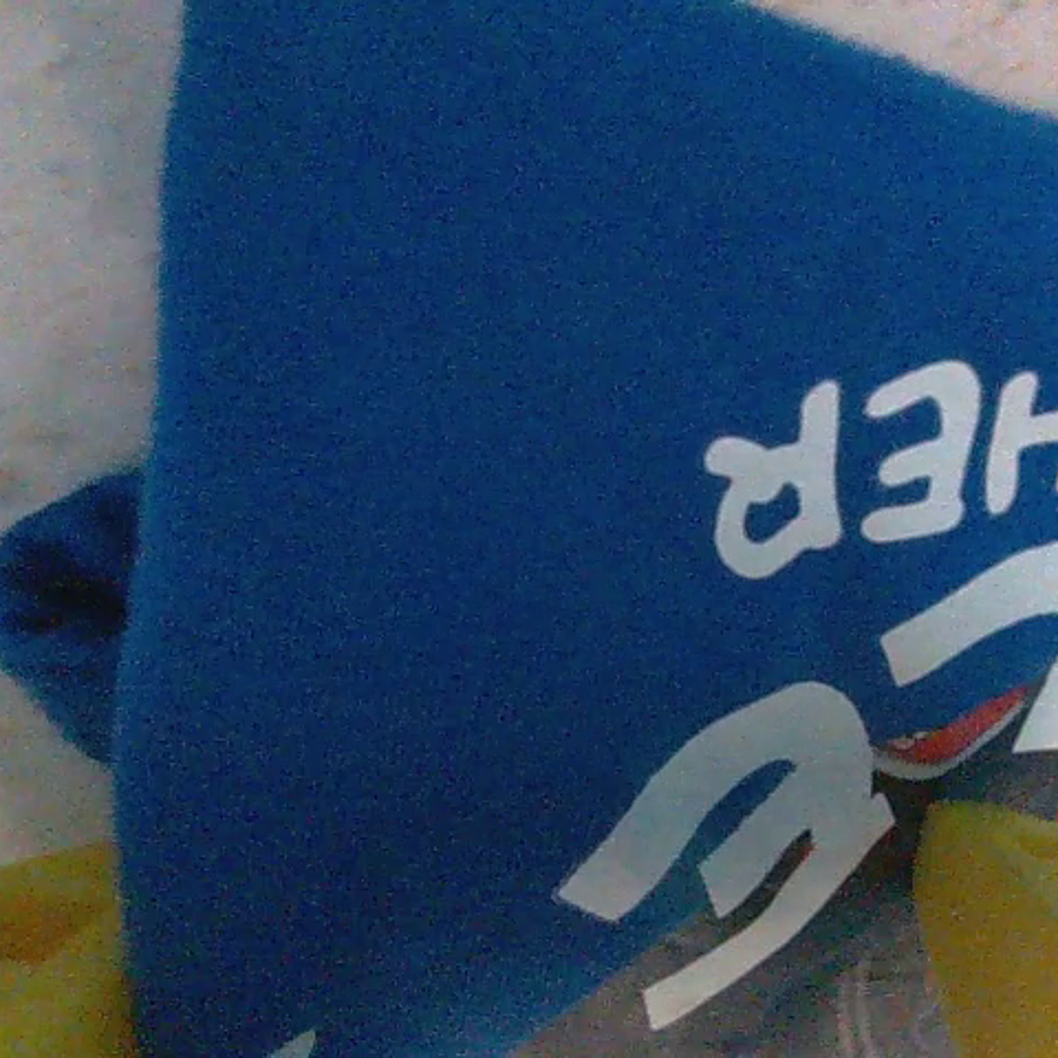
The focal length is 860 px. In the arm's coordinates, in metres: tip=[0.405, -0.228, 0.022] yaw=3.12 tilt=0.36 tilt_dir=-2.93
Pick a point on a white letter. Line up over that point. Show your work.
White letter: at (937, 461)
Spot straight below the gripper: (608, 842)
Error right in the image ≈ 0.026 m
Error up in the image ≈ 0.044 m
Image right, in the arm's axes = (cos(yaw), sin(yaw)) = (cos(3.12), sin(3.12)) = (-1.000, 0.022)
Image up, in the arm's axes = (-sin(yaw), cos(yaw)) = (-0.022, -1.000)
Move = error right · image right + error up · image up = 0.026 · (-1.000, 0.022) + 0.044 · (-0.022, -1.000) = (-0.027, -0.043) m
Target = tip + move = (0.405, -0.228) + (-0.027, -0.043) = (0.378, -0.271) m
Distance to move = √((-0.027)² + (-0.043)²) = 0.051 m
Lined up to begin with (within 0.02 m)? 0.051 ≥ 0.02, so no
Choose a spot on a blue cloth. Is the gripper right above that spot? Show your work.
Blue cloth: at (521, 270)
Spot straight below the gripper: (608, 842)
Error right in the image ≈ -0.009 m
Error up in the image ≈ 0.061 m
Image right, in the arm's axes = (cos(yaw), sin(yaw)) = (cos(3.12), sin(3.12)) = (-1.000, 0.022)
Image up, in the arm's axes = (-sin(yaw), cos(yaw)) = (-0.022, -1.000)
Move = error right · image right + error up · image up = -0.009 · (-1.000, 0.022) + 0.061 · (-0.022, -1.000) = (0.008, -0.061) m
Target = tip + move = (0.405, -0.228) + (0.008, -0.061) = (0.413, -0.289) m
Distance to move = √(0.008² + (-0.061)²) = 0.062 m
Lined up (within 0.02 m)? 0.062 ≥ 0.02, so no
